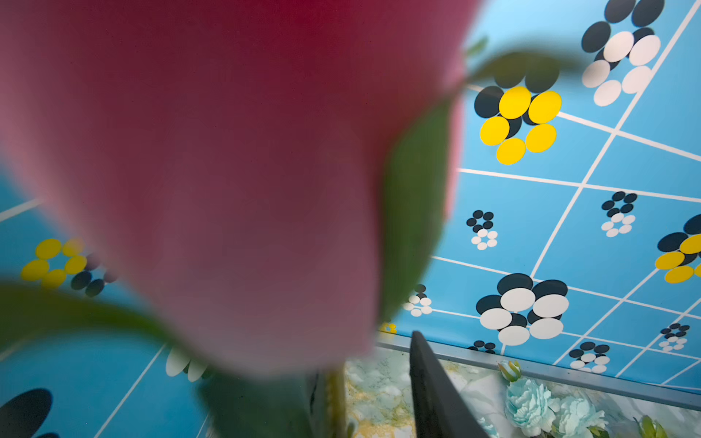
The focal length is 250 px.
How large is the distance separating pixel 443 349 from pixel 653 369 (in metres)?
0.406

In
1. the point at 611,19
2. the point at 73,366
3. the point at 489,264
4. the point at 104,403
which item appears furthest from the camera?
the point at 489,264

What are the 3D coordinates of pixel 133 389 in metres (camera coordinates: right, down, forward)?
(-0.216, 0.163, 0.232)

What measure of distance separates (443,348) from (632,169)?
1.322 feet

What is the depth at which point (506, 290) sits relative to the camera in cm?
42.8

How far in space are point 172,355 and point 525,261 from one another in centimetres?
49.6

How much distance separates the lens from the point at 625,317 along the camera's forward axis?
42.5 centimetres

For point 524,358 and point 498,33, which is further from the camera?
point 524,358

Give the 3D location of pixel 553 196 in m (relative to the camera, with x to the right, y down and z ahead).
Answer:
(0.262, -0.012, 0.337)

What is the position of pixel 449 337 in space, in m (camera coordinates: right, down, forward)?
(0.179, 0.254, 0.503)

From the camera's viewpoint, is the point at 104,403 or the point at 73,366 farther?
the point at 104,403

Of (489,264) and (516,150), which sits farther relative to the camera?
(489,264)

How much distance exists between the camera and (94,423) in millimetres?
202

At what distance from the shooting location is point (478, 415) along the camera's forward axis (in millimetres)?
398

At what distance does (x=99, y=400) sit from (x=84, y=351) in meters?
0.051

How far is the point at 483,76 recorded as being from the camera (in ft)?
0.909

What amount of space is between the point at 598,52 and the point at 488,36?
117 millimetres

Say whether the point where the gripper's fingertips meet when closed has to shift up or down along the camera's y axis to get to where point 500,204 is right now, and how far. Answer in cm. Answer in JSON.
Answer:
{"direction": "up", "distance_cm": 5.2}

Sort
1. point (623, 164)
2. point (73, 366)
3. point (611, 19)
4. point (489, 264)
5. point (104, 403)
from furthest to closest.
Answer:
point (489, 264)
point (623, 164)
point (611, 19)
point (104, 403)
point (73, 366)

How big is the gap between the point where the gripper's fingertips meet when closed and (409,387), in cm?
41.2

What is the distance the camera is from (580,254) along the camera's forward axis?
14.87 inches

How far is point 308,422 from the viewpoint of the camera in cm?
8.1

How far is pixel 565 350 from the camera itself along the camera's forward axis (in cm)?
48.1

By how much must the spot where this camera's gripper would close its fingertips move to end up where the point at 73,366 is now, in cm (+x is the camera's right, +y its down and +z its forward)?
(-21.2, 6.0, 8.5)

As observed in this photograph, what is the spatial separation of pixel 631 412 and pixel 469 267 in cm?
37.4

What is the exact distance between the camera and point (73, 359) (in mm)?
179

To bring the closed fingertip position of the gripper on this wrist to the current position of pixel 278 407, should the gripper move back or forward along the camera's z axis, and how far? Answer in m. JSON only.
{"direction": "back", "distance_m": 0.034}
